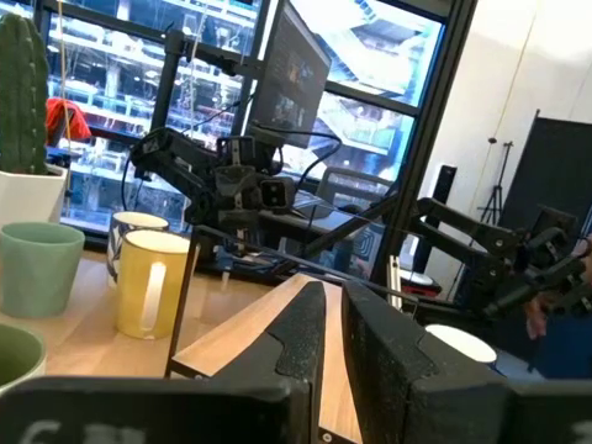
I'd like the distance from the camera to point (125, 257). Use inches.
18.4 in
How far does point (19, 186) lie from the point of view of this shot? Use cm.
56.6 cm
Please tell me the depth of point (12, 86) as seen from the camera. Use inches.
22.1 in
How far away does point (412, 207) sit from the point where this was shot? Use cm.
81.5 cm
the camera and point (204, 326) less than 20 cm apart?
no
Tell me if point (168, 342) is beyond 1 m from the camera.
no
